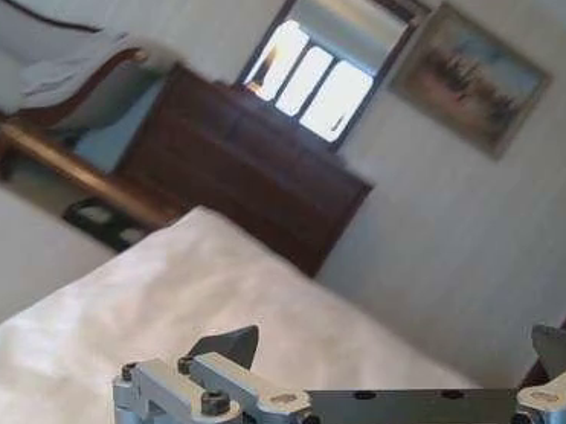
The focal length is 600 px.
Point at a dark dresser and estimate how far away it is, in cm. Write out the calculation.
Location: (241, 177)
Opposite edges: (146, 116), (342, 231)
Size in pixels = sqrt((342 - 146)**2 + (231 - 116)**2) = 227 px
Physical size ~ 113.8 cm
Distance = focal length * physical size / size in pixels = 600 * 113.8 / 227 = 300.8 cm
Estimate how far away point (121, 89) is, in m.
2.939
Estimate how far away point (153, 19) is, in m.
3.357
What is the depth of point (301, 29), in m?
3.412
